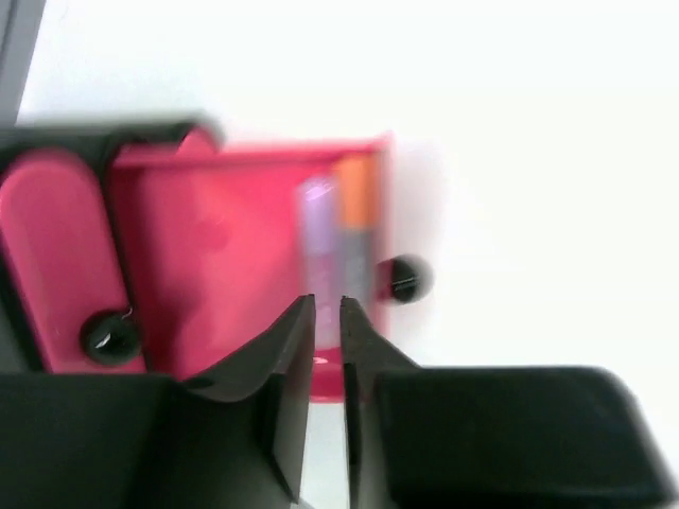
Q1. What's the depth of the surface at 511,31 in this frame?
A1. In camera coordinates, the surface at 511,31 has a depth of 9.5 inches.

Q2. How far does the camera sit from the open pink drawer located at 212,249?
A2. The distance between the lens and the open pink drawer located at 212,249 is 11.2 inches.

Q3. In terms of depth, which comes first from the camera: the surface at 81,277 or the surface at 272,222?
A3. Of the surface at 81,277 and the surface at 272,222, nearest the camera position is the surface at 81,277.

Q4. the depth at the surface at 569,91?
A4. The camera depth at the surface at 569,91 is 9.6 inches.

